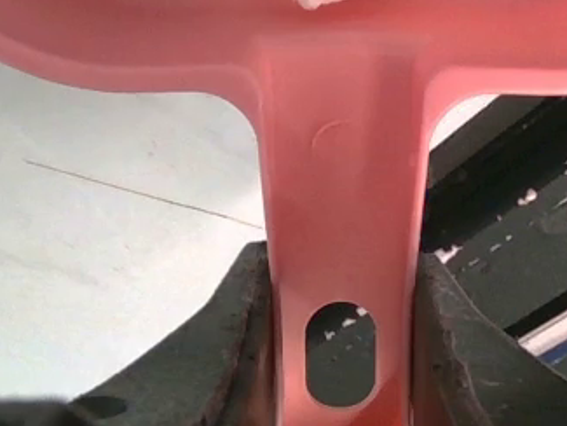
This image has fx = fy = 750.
Tell me the distance from the viewpoint to the spot at pixel (450, 414). Round it. Write numbers in words.
eight centimetres

Relative to the camera, is the spot at pixel (454, 222) nearer than the spot at pixel (356, 56)? Yes or no?
no

Estimate depth: the spot at pixel (72, 276). Round it. Write numbers in words.
twenty-two centimetres

